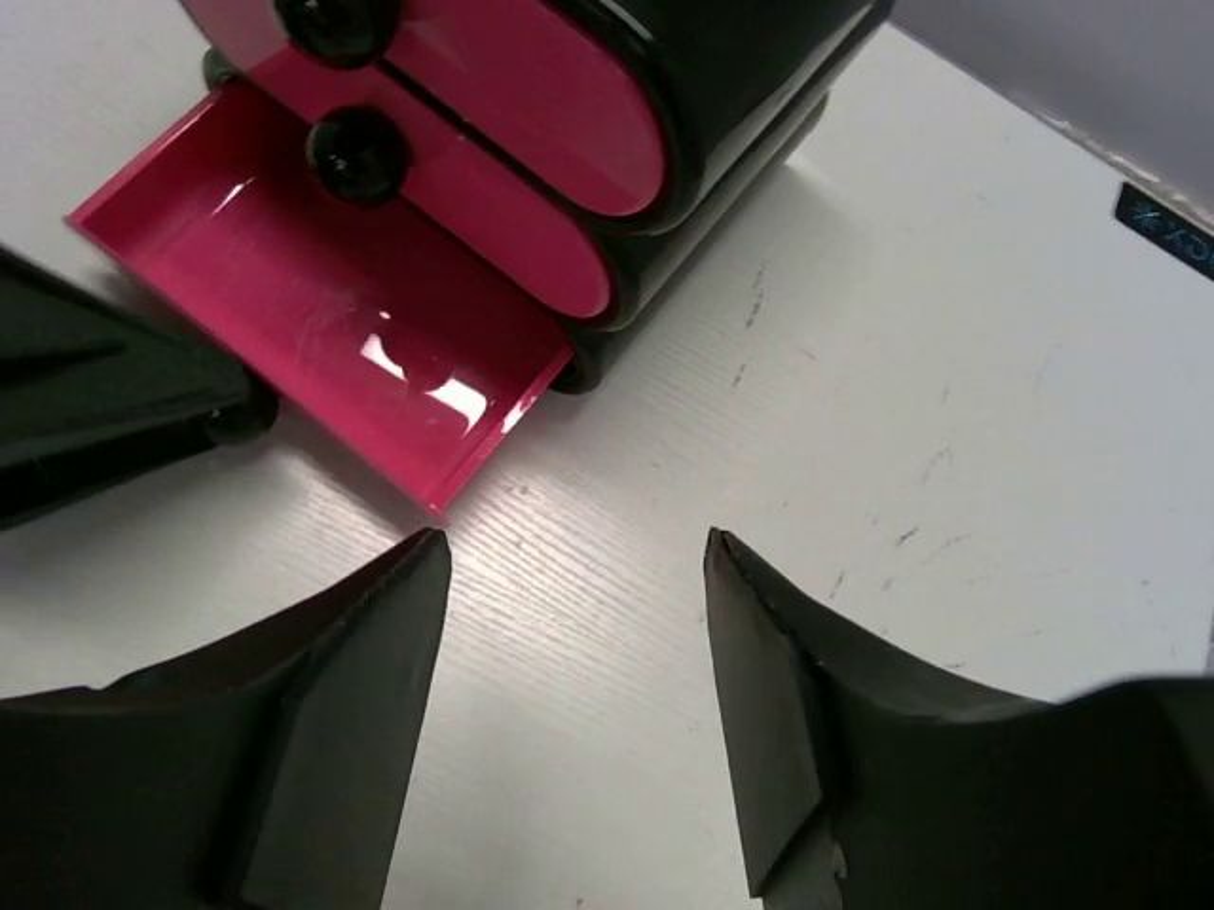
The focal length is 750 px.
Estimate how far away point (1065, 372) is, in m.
0.395
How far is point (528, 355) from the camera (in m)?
0.313
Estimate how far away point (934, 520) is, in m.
0.349
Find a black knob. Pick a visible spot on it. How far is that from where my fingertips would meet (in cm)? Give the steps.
Where the fingertips would meet: pixel (576, 549), depth ≈ 14.9 cm
Black knob: pixel (344, 33), depth ≈ 17.8 cm
Ahead = object depth - fingertip depth = 17.8 - 14.9 = 2.9 cm
Right of the fingertips ≈ -5.8 cm
Down from the fingertips ≈ -12.2 cm
Distance = √(ahead² + right² + down²) = √(2.9² + (-5.8)² + (-12.2)²) = 13.8 cm
